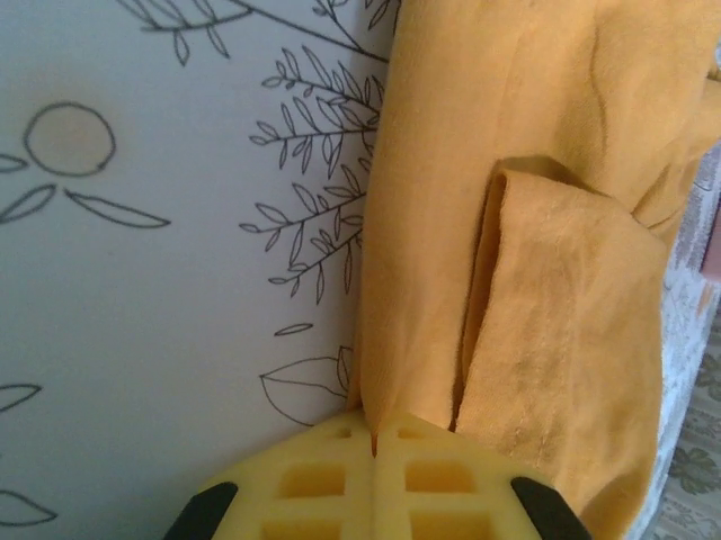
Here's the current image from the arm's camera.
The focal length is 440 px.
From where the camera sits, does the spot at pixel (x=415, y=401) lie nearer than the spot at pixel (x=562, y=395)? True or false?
True
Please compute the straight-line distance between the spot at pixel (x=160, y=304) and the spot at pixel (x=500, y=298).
2.9 inches
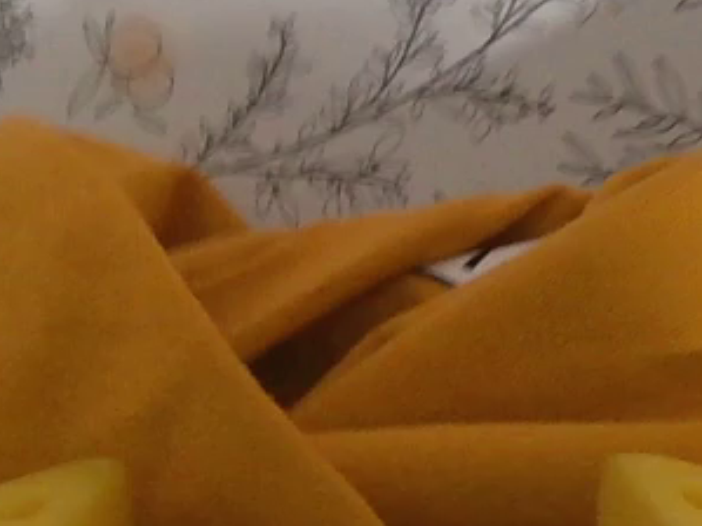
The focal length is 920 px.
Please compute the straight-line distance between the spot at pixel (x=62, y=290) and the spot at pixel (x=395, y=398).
1.5 inches
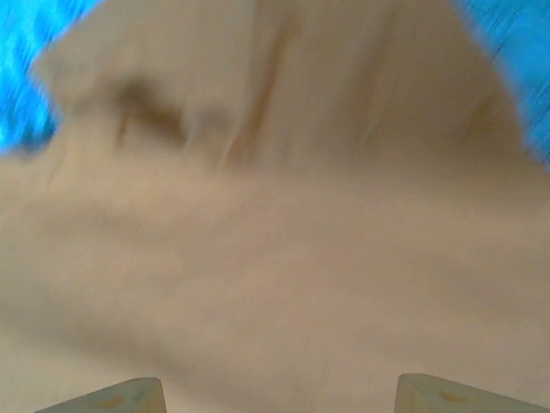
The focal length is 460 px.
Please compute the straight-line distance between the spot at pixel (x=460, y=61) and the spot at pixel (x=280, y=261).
4.5 inches
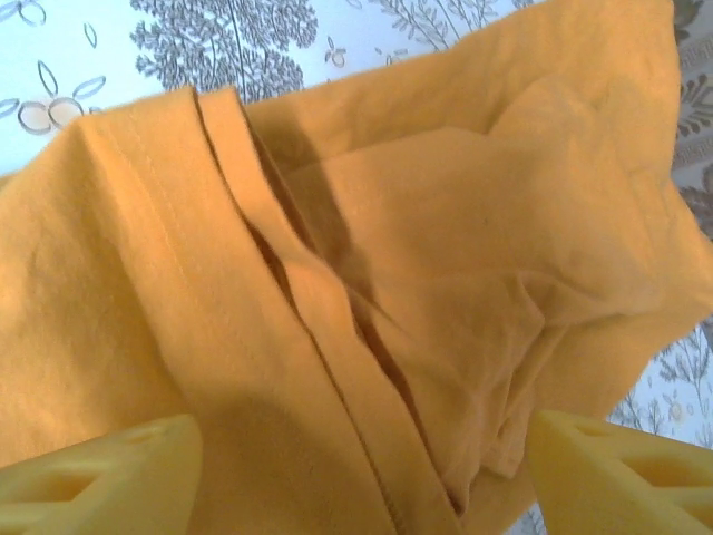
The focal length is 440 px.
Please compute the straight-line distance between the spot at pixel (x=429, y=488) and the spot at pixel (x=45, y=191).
4.6 inches
